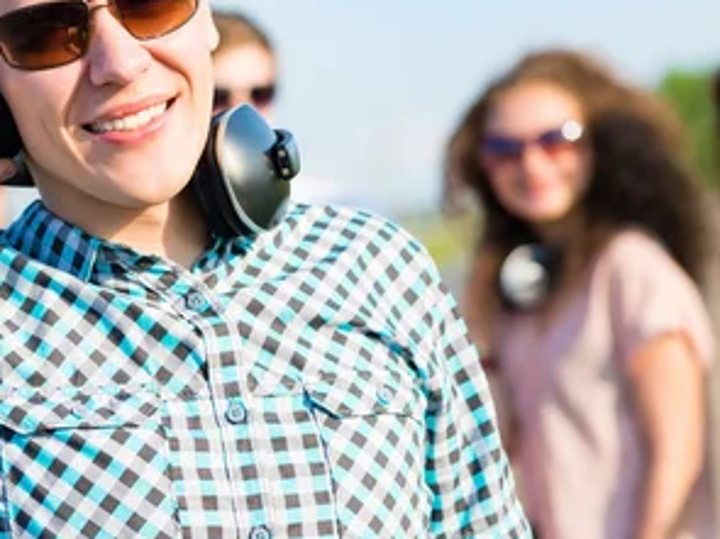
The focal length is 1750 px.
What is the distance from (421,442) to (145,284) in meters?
0.43

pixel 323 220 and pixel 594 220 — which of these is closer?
pixel 323 220

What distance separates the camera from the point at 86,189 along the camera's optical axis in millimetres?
2246

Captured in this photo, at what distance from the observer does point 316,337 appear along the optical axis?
230 cm

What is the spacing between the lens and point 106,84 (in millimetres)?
2200

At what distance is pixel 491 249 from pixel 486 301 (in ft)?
0.61

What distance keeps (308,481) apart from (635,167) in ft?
10.5

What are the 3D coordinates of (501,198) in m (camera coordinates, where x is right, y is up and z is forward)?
(0.42, 0.21, 5.28)

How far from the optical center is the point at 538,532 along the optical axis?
4.93 meters

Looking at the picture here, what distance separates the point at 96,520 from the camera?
2.12m

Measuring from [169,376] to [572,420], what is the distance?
9.33 feet

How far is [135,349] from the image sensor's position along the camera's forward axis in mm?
2211

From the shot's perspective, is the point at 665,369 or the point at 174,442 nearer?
the point at 174,442

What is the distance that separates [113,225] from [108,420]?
0.94 ft

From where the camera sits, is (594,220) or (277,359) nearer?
(277,359)

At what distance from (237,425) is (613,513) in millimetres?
2824

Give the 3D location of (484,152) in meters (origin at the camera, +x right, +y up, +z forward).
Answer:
(0.37, 0.35, 5.24)

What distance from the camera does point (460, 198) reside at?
549cm

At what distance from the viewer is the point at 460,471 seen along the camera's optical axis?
2432 mm

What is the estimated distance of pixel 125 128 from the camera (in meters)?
2.22

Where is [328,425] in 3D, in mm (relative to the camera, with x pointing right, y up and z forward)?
(-41, -199, 2235)
